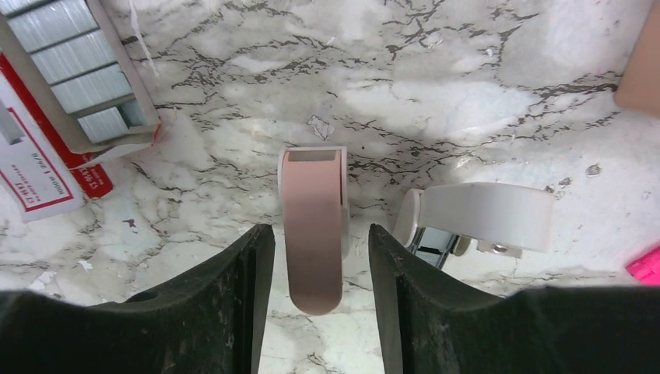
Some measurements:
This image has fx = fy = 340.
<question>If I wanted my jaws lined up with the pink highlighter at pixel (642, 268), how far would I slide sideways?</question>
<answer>0.157 m to the right</answer>
